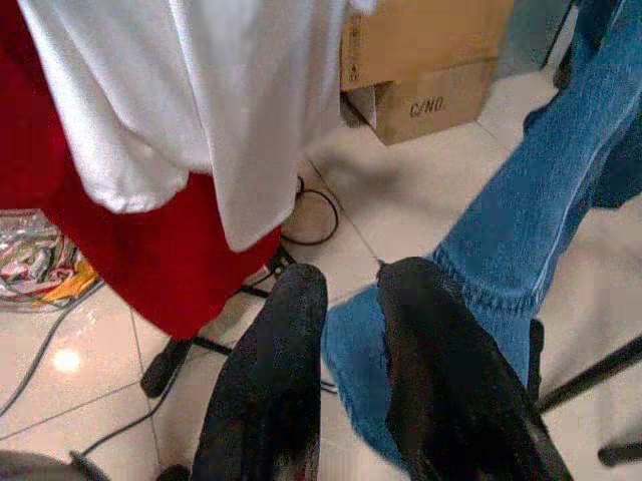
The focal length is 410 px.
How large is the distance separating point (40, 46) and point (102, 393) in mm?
658

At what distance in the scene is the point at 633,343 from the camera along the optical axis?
413 millimetres

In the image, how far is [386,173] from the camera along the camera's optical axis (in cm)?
100.4

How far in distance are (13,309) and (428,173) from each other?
37.72 inches

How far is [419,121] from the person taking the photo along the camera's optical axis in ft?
3.470

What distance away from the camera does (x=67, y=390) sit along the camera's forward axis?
2.409 ft

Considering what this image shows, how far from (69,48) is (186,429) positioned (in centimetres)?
63.7

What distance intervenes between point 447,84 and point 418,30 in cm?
20.9

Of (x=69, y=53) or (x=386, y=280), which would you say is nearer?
(x=386, y=280)

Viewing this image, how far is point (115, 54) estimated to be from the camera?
281mm

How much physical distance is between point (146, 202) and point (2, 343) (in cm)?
66.4

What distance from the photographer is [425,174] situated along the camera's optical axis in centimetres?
100.2

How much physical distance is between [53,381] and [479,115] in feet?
3.915

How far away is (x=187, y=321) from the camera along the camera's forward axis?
649 millimetres

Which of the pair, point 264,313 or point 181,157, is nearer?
point 264,313

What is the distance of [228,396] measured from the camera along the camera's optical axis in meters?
0.063

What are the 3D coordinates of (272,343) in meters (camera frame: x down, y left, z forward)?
(0.018, 0.008, 0.068)

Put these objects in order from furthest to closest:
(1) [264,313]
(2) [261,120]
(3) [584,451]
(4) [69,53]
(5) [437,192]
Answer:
1. (5) [437,192]
2. (3) [584,451]
3. (2) [261,120]
4. (4) [69,53]
5. (1) [264,313]

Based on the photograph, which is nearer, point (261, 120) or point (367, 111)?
point (261, 120)

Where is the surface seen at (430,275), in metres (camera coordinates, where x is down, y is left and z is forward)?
(0.009, -0.023, 0.085)

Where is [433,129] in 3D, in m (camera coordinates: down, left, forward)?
(-0.281, -0.307, 1.090)

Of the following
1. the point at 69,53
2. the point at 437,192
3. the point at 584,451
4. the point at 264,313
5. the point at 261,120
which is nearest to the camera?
the point at 264,313

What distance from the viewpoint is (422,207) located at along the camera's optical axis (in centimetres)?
95.0
